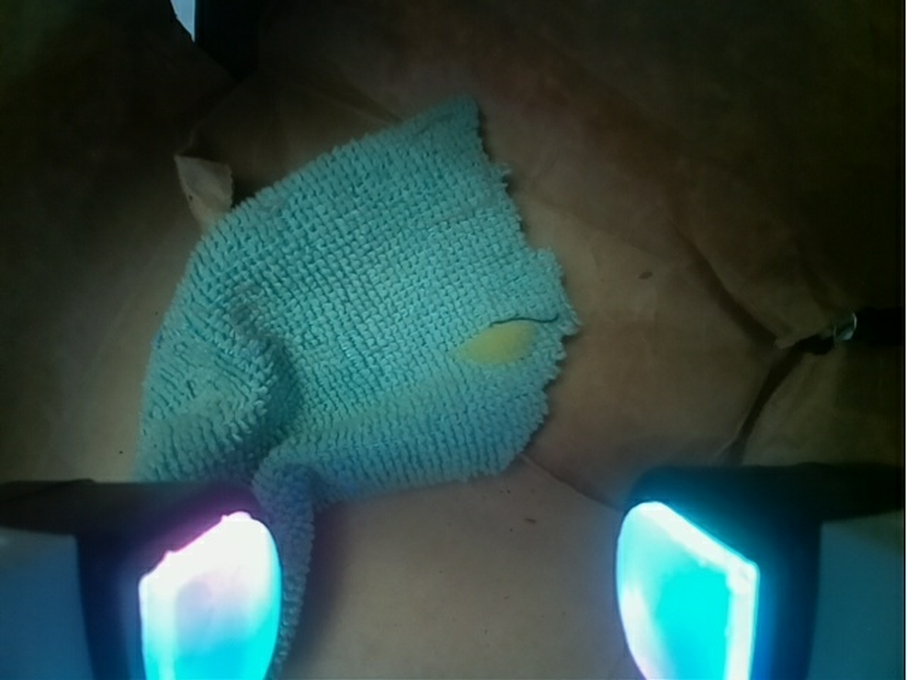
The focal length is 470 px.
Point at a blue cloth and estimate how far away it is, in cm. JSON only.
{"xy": [319, 376], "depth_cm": 10.6}
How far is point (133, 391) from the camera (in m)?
0.124
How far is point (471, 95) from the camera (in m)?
0.109
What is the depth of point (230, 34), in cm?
11.1
